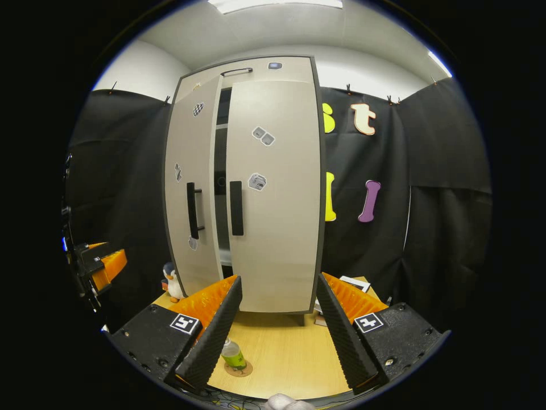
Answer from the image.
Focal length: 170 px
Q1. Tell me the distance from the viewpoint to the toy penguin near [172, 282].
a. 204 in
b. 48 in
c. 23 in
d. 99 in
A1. c. 23 in

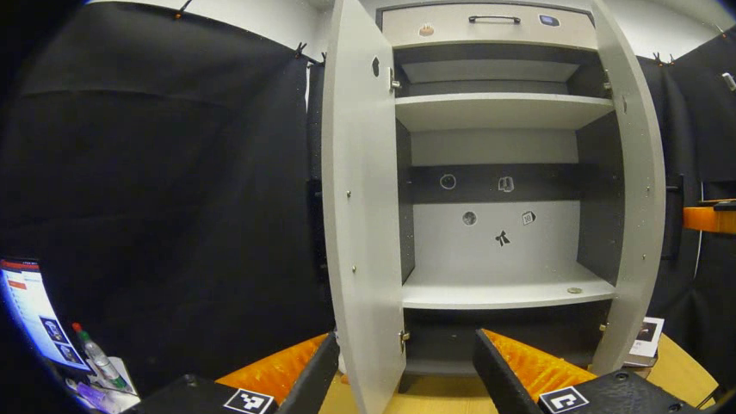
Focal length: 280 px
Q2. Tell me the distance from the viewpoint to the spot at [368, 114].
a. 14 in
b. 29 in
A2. a. 14 in

